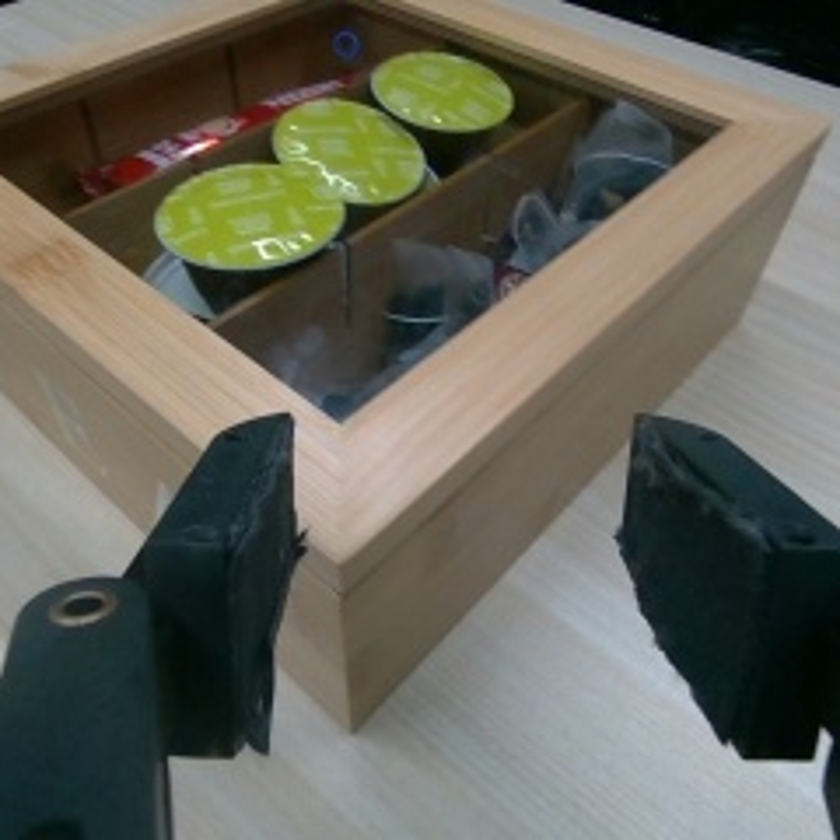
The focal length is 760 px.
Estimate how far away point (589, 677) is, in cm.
21.2
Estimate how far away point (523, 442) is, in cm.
17.9
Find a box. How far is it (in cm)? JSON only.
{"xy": [439, 477], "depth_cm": 14.9}
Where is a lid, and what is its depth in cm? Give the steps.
Location: (243, 218)
Edge pixels: (155, 217), (341, 217)
Apparent size = 341 - 155 = 186 px
Real size ≈ 5.2 cm
Distance from the camera = focal length × real size / apparent size = 760 × 5.2 / 186 = 21.2 cm
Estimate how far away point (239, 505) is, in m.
0.074
